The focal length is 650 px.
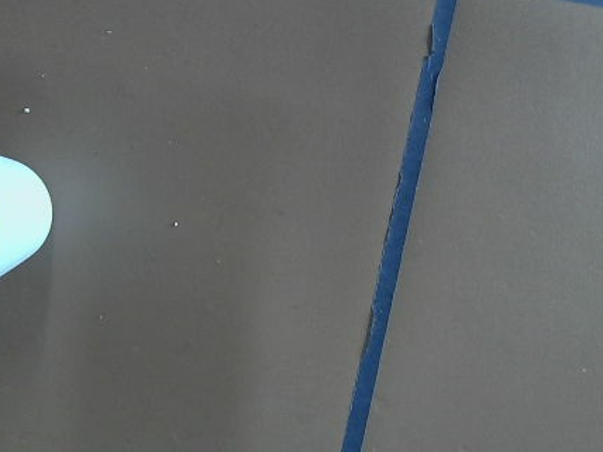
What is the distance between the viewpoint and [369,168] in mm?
341

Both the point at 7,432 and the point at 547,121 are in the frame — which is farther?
the point at 7,432

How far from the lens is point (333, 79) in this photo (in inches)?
13.24

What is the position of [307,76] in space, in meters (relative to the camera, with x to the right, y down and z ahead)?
(0.003, -0.078, 0.337)

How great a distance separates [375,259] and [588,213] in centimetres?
11.1

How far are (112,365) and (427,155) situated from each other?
0.203m

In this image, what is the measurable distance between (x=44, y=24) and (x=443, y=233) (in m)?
0.237

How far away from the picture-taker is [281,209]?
344 mm

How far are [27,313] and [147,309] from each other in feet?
0.218

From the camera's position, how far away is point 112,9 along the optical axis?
336 mm

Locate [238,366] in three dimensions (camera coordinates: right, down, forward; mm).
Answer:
(-34, 76, 353)

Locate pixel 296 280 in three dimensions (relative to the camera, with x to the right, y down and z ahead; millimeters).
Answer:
(-3, 29, 348)

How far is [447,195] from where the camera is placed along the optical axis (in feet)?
1.119

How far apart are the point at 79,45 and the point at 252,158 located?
4.31 inches

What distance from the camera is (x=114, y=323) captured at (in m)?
0.352

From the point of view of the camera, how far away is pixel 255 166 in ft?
1.122

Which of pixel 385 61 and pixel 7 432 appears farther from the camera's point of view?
pixel 7 432

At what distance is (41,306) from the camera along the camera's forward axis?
0.353 meters

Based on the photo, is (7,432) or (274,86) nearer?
(274,86)

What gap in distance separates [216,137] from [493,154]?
5.69 inches

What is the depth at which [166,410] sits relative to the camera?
35.6 cm
